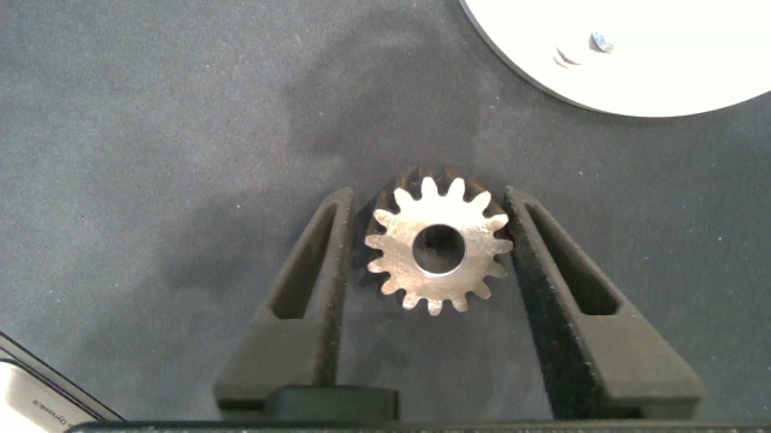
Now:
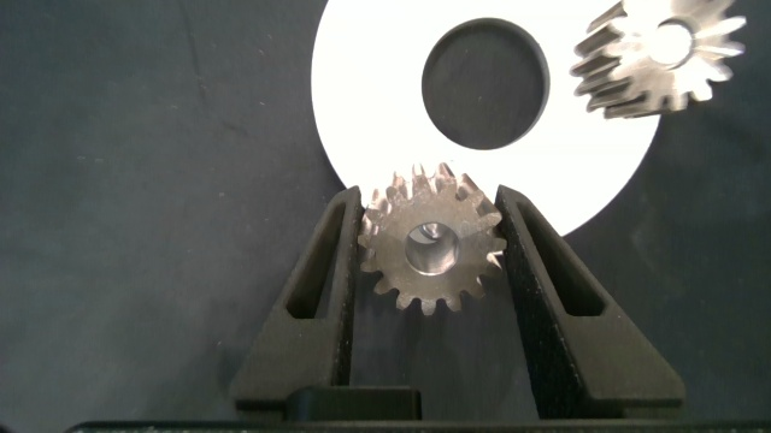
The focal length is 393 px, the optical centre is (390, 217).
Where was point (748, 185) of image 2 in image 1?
out of view
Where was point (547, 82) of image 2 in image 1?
out of view
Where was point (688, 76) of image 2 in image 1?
out of view
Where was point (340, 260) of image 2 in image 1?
on the gripper
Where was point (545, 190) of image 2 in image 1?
[743, 25]
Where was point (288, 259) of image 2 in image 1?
[347, 95]
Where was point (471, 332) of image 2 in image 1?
[577, 227]
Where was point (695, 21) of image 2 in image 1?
out of view
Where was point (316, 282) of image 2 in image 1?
on the gripper
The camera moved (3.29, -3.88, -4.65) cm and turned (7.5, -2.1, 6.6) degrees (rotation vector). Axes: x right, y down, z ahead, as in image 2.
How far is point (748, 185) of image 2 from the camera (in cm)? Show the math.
Same point in image 1: out of view, so can't triangulate
Depth ~ 15.9 cm
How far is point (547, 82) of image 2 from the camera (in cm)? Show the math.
Same point in image 1: out of view, so can't triangulate
Depth ~ 15.2 cm
